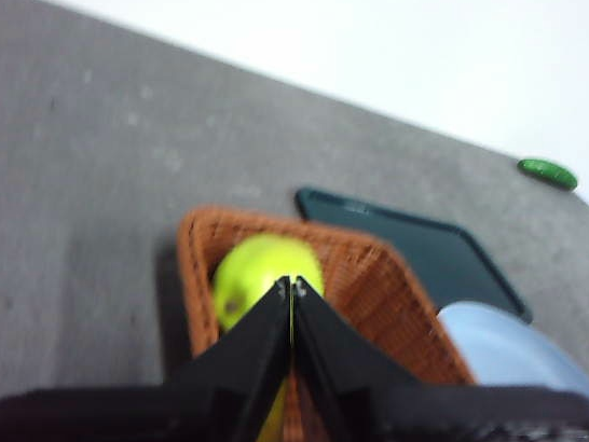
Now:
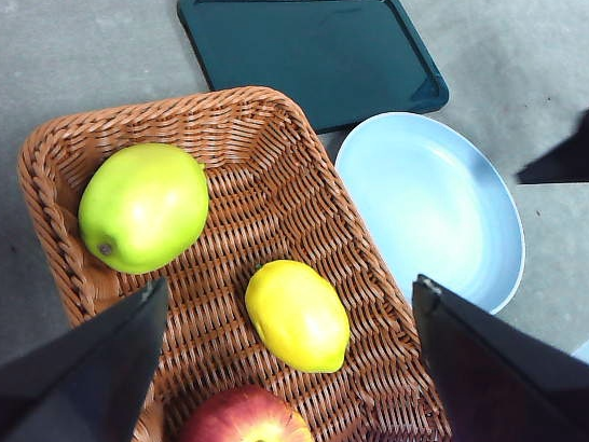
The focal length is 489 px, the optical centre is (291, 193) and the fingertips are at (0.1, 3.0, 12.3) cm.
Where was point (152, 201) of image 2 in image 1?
[280, 268]
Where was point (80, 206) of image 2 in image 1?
[217, 269]
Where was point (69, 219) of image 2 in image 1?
[207, 277]
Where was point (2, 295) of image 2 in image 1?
[113, 352]
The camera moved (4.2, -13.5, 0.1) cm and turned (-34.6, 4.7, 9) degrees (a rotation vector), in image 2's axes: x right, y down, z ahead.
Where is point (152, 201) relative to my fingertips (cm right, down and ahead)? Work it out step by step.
In image 1: (280, 268)
Lens distortion: small
With the camera's turn undone = (280, 268) rotated by (34.6, -4.7, -9) degrees = (223, -39)
Parallax in y = -39 - 201 = -240 px
Pixels from centre = -39 - 193 = -232 px
Depth = (focal length × move down - pixels from centre × move ahead) / parallax = (489 × (-13.5) - (-232) × 0.1) / (-240) = (-6601.5 - (-23.2)) / (-240) = -6578.3 / (-240) = 27.4 cm
Right of the camera = (x - centre x) × depth / focal length = (152 - 291) × 27.4 / 489 = -7.8 cm
Down from the camera = (y - centre y) × depth / focal length = (201 - 193) × 27.4 / 489 = 0.4 cm
From the fingertips = (right, down, depth) - fingertips = (-7.8, 0.4, 27.4) - (0.1, 3.0, 12.3) = (-7.9, -2.6, 15.1) cm
Between the fingers? no
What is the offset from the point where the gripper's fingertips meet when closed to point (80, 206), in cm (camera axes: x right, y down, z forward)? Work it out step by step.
In image 1: (217, 269)
Lens distortion: small
With the camera's turn undone = (217, 269) rotated by (34.6, -4.7, -9) degrees = (154, -27)
Parallax in y = -27 - 206 = -233 px
Pixels from centre = -27 - 193 = -220 px
Depth = (focal length × move down - pixels from centre × move ahead) / parallax = (489 × (-13.5) - (-220) × 0.1) / (-233) = (-6601.5 - (-22)) / (-233) = -6579.5 / (-233) = 28.2 cm
Right of the camera = (x - centre x) × depth / focal length = (80 - 291) × 28.2 / 489 = -12.2 cm
Down from the camera = (y - centre y) × depth / focal length = (206 - 193) × 28.2 / 489 = 0.7 cm
From the fingertips = (right, down, depth) - fingertips = (-12.2, 0.7, 28.2) - (0.1, 3.0, 12.3) = (-12.3, -2.3, 15.9) cm
Between the fingers? no
